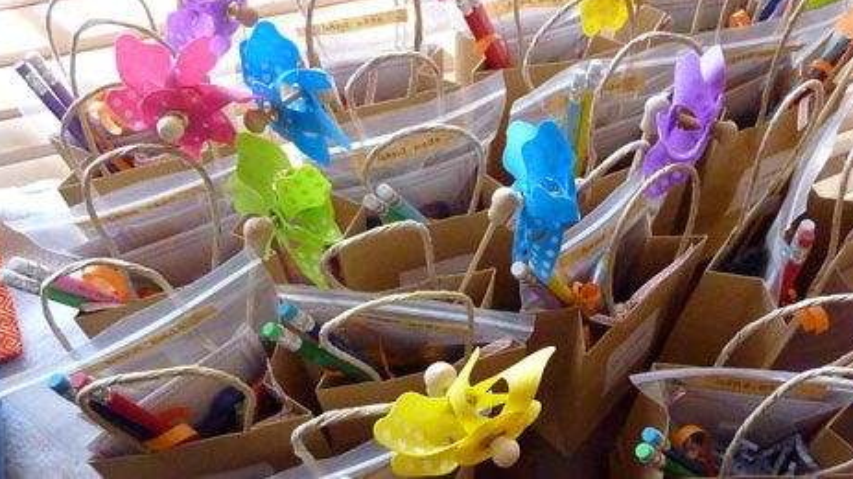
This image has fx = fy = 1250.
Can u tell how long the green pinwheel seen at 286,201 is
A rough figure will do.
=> 0.09 metres
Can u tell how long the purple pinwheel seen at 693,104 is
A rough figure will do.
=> 0.09 metres
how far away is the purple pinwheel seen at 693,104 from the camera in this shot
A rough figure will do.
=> 0.71 metres
